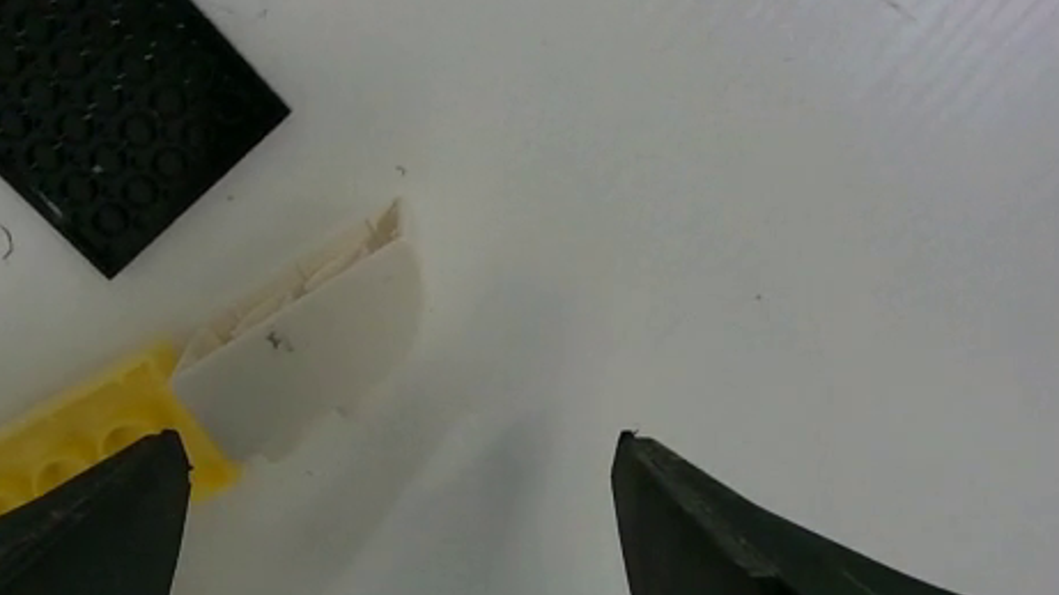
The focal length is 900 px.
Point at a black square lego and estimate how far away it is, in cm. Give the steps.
Position in the image: (90, 83)
Opposite edges: (10, 180), (190, 0)
Size in pixels = √((190 - 10)² + (180 - 0)²) = 255 px
Real size ≈ 4.8 cm
Depth = focal length × real size / size in pixels = 900 × 4.8 / 255 = 16.9 cm
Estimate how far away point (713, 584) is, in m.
0.101
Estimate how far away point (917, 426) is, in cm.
19.2
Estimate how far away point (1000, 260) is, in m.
0.179
